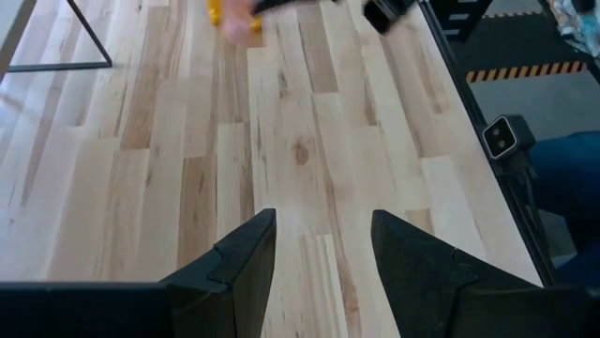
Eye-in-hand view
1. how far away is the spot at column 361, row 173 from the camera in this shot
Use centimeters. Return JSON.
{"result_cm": 39.1}
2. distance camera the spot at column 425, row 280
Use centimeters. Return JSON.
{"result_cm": 7.2}
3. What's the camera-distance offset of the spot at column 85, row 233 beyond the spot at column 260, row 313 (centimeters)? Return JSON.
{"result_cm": 26.1}
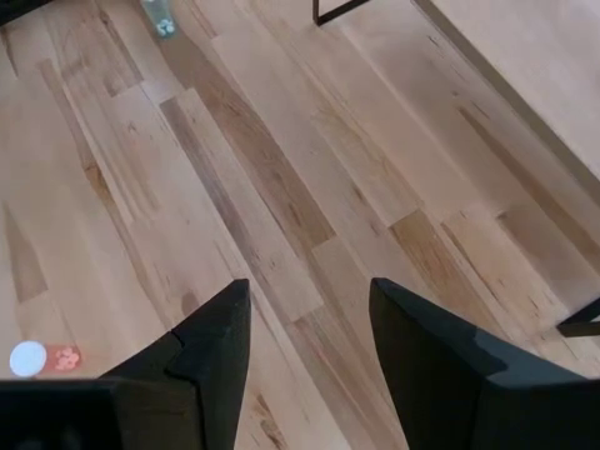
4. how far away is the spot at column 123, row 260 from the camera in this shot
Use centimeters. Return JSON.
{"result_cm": 38.6}
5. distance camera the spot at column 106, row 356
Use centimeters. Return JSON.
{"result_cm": 35.8}
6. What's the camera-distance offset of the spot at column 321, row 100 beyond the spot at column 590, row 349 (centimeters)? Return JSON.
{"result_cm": 8.0}
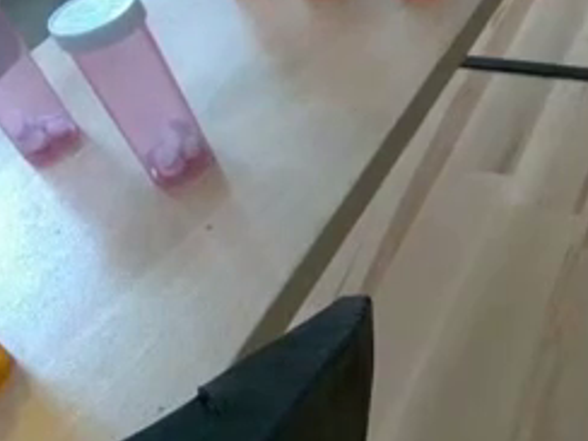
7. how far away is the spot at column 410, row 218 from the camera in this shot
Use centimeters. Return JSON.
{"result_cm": 43.6}
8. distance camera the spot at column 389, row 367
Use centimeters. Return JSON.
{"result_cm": 37.2}
